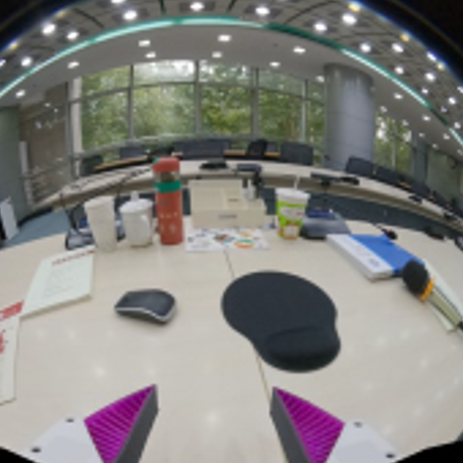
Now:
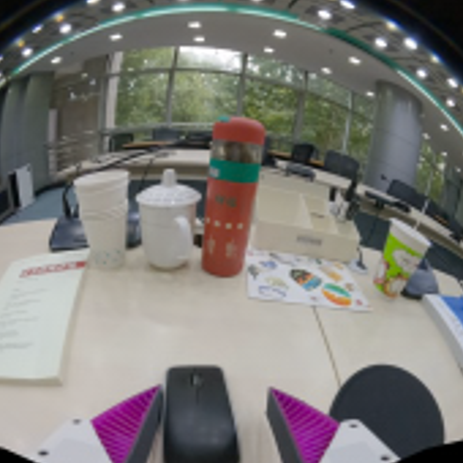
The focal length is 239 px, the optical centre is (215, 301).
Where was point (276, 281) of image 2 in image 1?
[203, 242]
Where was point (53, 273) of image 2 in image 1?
[74, 259]
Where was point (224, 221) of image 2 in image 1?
[166, 214]
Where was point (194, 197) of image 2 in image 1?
[149, 204]
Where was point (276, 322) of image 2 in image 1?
[200, 259]
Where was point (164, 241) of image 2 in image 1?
[137, 229]
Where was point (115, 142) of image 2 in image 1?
[85, 166]
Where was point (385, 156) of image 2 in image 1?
[340, 136]
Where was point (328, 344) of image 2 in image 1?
[230, 265]
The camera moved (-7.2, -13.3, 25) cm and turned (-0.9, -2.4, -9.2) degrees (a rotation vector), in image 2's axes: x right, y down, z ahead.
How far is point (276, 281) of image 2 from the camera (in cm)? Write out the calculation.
Same point in image 1: (203, 242)
Lens distortion: small
With the camera's turn undone = (203, 242) rotated by (0.9, 2.4, 9.2) degrees = (223, 238)
Disparity in x = 223 - 276 = -53 px
Pixels from centre = 223 - 215 = 8 px
Depth = (focal length * move right - pixels from centre * move ahead) / disparity = (239 * (-7.2) - 8 * 25) / (-53) = (-1720.8 - 200) / (-53) = -1920.8 / (-53) = 36.2 cm
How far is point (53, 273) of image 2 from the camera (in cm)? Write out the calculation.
Same point in image 1: (74, 259)
Lens distortion: too large to triangulate
Estimated depth ≈ 30.7 cm
